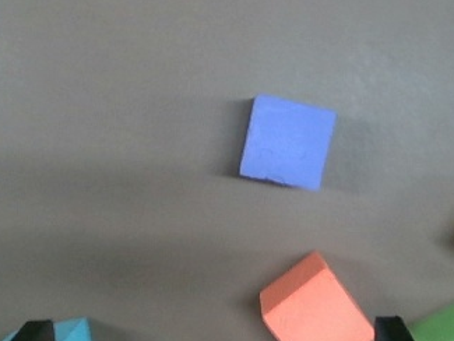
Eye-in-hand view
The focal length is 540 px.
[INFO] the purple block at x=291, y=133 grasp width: 0.058 meters
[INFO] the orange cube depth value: 0.386 meters
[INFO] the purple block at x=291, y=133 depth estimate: 0.388 meters
